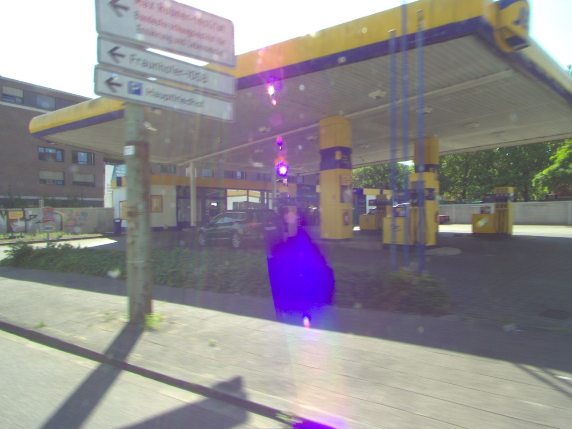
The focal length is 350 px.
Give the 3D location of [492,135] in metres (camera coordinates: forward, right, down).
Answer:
(16.93, 9.98, -3.67)

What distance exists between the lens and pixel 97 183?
4985cm

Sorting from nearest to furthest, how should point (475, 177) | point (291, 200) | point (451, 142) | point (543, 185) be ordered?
point (291, 200), point (451, 142), point (543, 185), point (475, 177)

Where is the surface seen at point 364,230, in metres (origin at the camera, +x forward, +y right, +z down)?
(20.62, 4.65, 0.90)

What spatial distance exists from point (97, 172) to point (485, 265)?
52306mm

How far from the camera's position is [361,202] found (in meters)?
35.8

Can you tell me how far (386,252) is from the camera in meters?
11.0

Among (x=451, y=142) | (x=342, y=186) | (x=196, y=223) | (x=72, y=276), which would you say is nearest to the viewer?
(x=72, y=276)

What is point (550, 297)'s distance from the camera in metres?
5.74

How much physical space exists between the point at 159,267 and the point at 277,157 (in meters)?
15.6

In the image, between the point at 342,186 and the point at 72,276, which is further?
the point at 342,186

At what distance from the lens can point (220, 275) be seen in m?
6.89

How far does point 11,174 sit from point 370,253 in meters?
47.2

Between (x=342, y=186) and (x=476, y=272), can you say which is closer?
(x=476, y=272)

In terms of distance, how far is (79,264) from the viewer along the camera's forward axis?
942 cm

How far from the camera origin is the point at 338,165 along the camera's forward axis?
12.9 metres

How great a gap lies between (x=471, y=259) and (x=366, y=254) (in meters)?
2.88

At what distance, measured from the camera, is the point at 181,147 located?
61.8 feet

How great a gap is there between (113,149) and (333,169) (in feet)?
42.6

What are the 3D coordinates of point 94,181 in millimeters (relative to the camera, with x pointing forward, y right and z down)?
(49652, -26843, -4486)

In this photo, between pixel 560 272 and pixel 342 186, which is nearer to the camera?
pixel 560 272

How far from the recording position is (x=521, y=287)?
6409 millimetres

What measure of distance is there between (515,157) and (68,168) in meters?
55.5
